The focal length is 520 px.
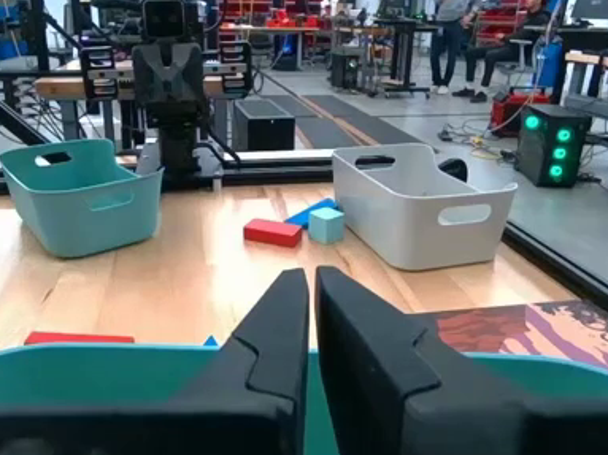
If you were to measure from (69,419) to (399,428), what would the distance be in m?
0.044

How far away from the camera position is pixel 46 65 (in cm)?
190.1

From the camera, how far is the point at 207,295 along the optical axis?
0.465 metres

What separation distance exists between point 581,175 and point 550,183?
0.971ft

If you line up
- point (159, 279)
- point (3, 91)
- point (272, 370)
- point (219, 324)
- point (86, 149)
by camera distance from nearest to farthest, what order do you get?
point (272, 370) < point (219, 324) < point (159, 279) < point (86, 149) < point (3, 91)

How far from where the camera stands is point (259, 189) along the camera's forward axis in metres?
0.740

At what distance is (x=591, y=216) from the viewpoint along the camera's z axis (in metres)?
2.918

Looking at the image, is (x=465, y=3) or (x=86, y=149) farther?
(x=465, y=3)

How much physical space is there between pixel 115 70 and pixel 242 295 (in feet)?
0.991

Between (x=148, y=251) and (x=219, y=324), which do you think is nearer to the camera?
(x=219, y=324)

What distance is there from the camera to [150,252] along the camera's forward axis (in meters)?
0.542

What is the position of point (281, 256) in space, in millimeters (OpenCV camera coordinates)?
(-24, 30, 547)

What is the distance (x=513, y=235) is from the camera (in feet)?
1.925

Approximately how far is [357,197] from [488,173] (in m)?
3.270

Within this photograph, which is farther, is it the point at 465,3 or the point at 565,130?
the point at 465,3

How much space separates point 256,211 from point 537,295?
0.335m

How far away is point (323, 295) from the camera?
0.099m

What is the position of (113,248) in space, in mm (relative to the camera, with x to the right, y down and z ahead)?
(-204, 22, 537)

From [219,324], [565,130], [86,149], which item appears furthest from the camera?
[565,130]

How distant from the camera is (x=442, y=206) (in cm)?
49.2

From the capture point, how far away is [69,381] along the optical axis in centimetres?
20.6

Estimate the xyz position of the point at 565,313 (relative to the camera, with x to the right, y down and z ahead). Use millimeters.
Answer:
(218, 71, 448)

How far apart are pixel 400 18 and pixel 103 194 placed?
5.041 metres
